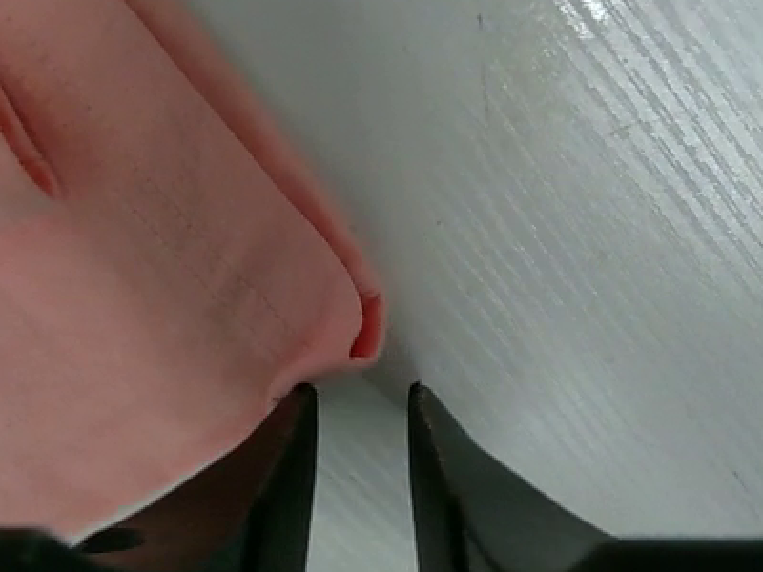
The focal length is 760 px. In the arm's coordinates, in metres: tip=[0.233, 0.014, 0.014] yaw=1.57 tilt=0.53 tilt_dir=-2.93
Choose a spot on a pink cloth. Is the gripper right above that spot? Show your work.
Pink cloth: pixel (50, 264)
Where the gripper would land: (364, 377)
Gap right in the image ≈ -0.064 m
Gap up in the image ≈ 0.024 m
Image right, in the arm's axes = (cos(yaw), sin(yaw)) = (cos(1.57), sin(1.57)) = (0.001, 1.000)
Image up, in the arm's axes = (-sin(yaw), cos(yaw)) = (-1.000, 0.001)
Move = gap right * image right + gap up * image up = -0.064 * (0.001, 1.000) + 0.024 * (-1.000, 0.001) = (-0.024, -0.064) m
New position = tip + move = (0.233, 0.014) + (-0.024, -0.064) = (0.209, -0.050) m
Length of the move = sqrt((-0.024)^2 + (-0.064)^2) = 0.068 m
Lined up (within 0.02 m)? 0.068 >= 0.02, so no
